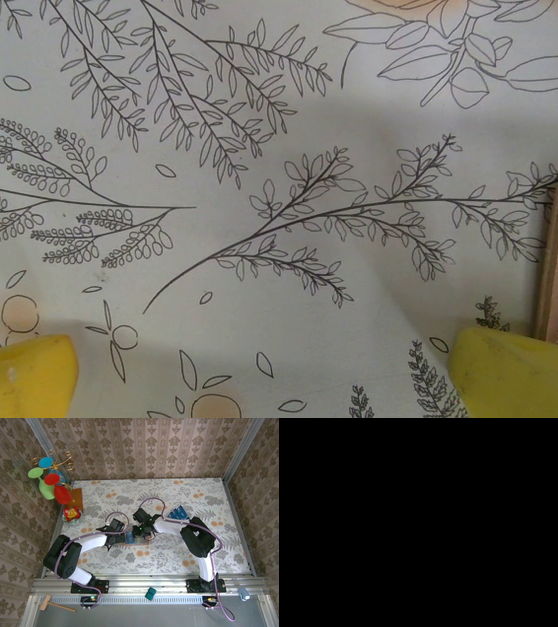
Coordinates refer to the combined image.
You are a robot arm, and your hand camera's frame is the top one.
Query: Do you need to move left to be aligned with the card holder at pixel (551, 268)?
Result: no
